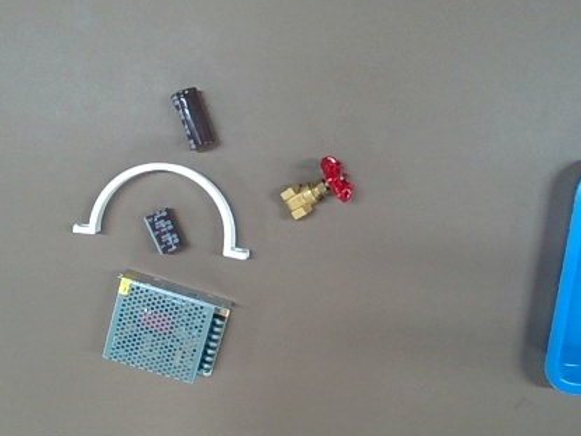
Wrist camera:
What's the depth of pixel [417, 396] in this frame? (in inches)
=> 25.5 in
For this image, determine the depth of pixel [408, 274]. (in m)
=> 0.630 m
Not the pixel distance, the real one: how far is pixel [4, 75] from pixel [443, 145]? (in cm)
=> 49.2 cm
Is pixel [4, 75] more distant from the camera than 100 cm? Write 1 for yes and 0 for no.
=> 0
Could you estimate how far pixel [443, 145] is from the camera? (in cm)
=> 61.5 cm
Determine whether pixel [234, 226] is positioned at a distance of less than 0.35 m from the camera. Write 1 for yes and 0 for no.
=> 0
